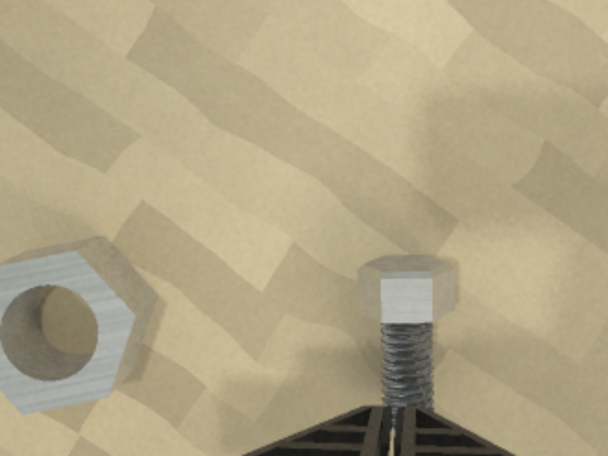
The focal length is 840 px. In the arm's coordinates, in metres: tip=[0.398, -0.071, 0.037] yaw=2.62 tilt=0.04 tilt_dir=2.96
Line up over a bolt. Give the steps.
Bolt: pixel (405, 314)
Going straight down, the gripper lands at: (394, 356)
Offset right in the picture ≈ 0.002 m
Offset up in the picture ≈ 0.012 m
Picture right, in the arm's axes = (cos(yaw), sin(yaw)) = (cos(2.62), sin(2.62)) = (-0.867, 0.498)
Picture up, in the arm's axes = (-sin(yaw), cos(yaw)) = (-0.498, -0.867)
Move = offset right × picture right + offset up × picture up = 0.002 × (-0.867, 0.498) + 0.012 × (-0.498, -0.867) = (-0.008, -0.009) m
Goal = tip + move = (0.398, -0.071) + (-0.008, -0.009) = (0.390, -0.080) m
Distance to move = √((-0.008)² + (-0.009)²) = 0.012 m
Lined up to begin with (within 0.02 m)? 0.012 < 0.02, so yes
